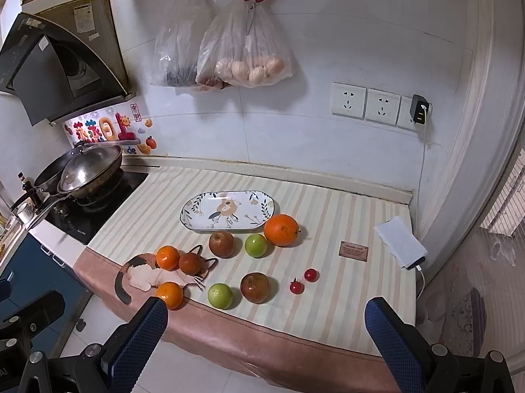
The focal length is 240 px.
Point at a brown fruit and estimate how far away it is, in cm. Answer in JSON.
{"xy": [255, 284], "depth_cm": 48.0}
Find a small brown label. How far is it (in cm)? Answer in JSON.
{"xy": [354, 251], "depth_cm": 57.5}
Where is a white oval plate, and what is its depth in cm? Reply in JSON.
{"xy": [247, 210], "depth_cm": 69.3}
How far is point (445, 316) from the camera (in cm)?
59.9
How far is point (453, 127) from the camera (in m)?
0.439
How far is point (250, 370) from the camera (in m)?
0.489
